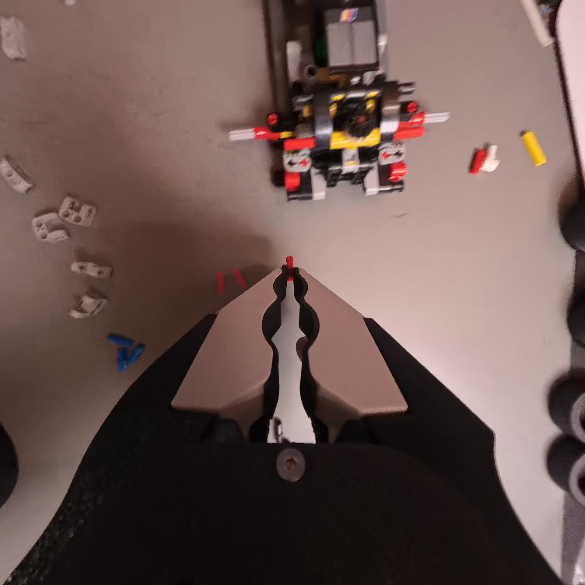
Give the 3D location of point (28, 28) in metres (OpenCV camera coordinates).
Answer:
(-0.174, -0.174, 0.162)

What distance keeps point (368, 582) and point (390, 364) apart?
0.048 m

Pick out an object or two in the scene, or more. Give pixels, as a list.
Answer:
- red pin [289,269]

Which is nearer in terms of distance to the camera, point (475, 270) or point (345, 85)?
point (345, 85)

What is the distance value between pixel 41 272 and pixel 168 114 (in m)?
0.139

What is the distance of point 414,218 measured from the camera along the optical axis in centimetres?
17.1

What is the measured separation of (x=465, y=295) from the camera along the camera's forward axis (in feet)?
0.570

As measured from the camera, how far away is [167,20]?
163mm

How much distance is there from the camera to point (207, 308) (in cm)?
17.2

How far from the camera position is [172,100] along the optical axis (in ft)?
0.543

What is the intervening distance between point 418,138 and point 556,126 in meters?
0.095

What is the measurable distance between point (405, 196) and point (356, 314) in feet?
0.386

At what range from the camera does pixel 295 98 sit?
0.380 feet

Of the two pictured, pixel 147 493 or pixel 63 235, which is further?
pixel 63 235

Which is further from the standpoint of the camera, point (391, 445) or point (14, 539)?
point (14, 539)

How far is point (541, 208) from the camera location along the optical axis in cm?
17.1

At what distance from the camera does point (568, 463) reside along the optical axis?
16.8cm

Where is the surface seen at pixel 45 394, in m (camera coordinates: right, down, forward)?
(-0.174, 0.072, 0.173)
